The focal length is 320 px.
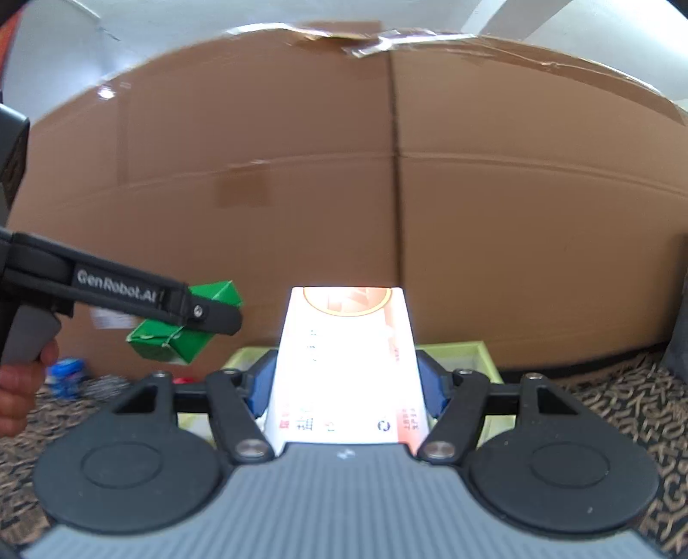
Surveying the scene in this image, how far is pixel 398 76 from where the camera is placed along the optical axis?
11.84 inches

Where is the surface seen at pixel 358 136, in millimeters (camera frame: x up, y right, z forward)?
(152, 14, 321)

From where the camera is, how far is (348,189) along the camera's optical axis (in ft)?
1.103

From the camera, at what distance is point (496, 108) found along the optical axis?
0.304 metres

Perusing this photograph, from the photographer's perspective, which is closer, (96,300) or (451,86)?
(96,300)

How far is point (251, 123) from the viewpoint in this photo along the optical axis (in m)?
0.315

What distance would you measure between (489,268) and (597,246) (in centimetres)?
18.2

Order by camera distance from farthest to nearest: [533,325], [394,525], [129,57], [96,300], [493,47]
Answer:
[129,57] → [533,325] → [493,47] → [96,300] → [394,525]

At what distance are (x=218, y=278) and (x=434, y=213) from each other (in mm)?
258

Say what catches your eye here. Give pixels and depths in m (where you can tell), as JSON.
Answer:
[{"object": "tall cardboard wall", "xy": [387, 194], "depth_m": 0.338}, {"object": "steel scourer", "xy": [105, 383], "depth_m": 0.365}, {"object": "light green box", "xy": [473, 348], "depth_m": 0.333}, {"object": "blue tin", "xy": [64, 376]}]

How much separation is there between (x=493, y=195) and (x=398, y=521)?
1.170 ft

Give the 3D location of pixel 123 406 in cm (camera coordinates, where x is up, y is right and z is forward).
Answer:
(-3.3, -5.8, 6.4)

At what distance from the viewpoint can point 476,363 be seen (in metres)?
0.327

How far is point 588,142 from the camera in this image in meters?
0.304

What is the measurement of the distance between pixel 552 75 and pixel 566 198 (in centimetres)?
16.8

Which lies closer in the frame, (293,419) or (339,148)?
(293,419)

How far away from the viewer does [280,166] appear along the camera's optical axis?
0.328 metres

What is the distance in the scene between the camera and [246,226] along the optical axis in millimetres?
344
